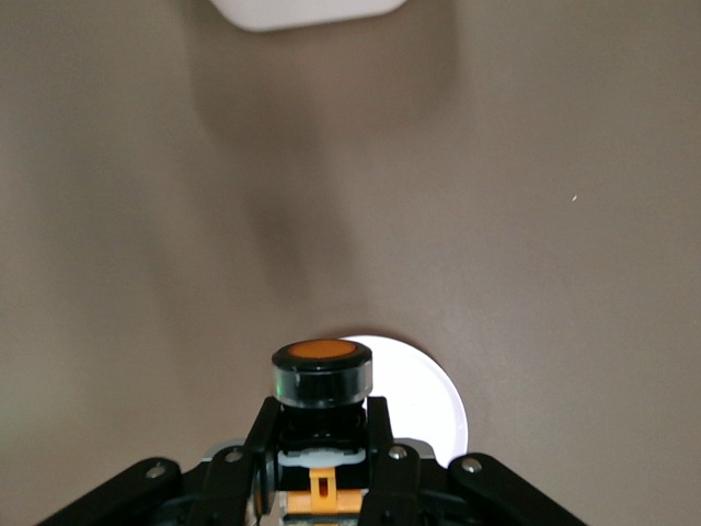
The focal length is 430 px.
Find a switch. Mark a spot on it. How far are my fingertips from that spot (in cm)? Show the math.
Where the fingertips would meet: at (325, 419), depth ≈ 16.4 cm
Switch: at (323, 373), depth ≈ 13.4 cm
Forward = object depth - fingertip depth = 13.4 - 16.4 = -3.0 cm
Right of the fingertips ≈ 0.2 cm
Down from the fingertips ≈ -2.6 cm
Straight-line distance = sqrt(forward^2 + right^2 + down^2) = sqrt((-3.0)^2 + 0.2^2 + (-2.6)^2) = 4.0 cm
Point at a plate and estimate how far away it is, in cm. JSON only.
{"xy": [424, 396], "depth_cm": 40.2}
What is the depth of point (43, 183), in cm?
42.0
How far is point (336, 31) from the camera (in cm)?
40.0
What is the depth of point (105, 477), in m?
0.426
